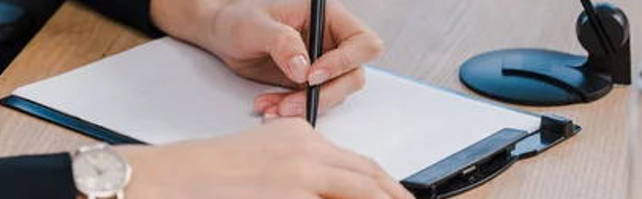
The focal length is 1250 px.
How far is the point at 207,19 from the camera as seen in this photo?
3.92 ft

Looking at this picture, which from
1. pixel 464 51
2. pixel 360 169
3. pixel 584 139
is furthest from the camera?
pixel 464 51

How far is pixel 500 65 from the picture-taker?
47.1 inches

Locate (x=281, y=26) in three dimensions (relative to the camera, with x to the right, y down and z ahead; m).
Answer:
(-0.03, -0.06, 1.10)

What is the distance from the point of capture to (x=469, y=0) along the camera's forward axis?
1.37 m

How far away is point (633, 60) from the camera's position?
4.02ft

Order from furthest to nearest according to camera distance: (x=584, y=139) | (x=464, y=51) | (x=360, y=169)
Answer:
(x=464, y=51) > (x=584, y=139) > (x=360, y=169)

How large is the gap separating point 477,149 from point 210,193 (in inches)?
9.7

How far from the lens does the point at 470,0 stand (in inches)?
54.1

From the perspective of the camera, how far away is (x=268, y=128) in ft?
3.00

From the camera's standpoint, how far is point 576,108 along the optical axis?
1122 mm

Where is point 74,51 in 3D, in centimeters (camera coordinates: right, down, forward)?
(-24, -5, 123)

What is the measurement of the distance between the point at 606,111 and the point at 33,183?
0.53 m

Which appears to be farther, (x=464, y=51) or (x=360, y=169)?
(x=464, y=51)

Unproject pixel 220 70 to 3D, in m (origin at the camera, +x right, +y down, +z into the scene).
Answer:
(-0.09, -0.03, 1.17)

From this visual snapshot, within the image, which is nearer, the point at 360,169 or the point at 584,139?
the point at 360,169

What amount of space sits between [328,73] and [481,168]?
0.53 ft

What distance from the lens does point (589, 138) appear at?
1.06 m

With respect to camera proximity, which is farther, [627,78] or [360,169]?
[627,78]

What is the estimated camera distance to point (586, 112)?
43.7 inches

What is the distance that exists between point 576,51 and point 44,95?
52 cm

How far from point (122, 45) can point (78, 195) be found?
1.45ft

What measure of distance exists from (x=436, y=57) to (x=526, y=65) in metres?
0.09
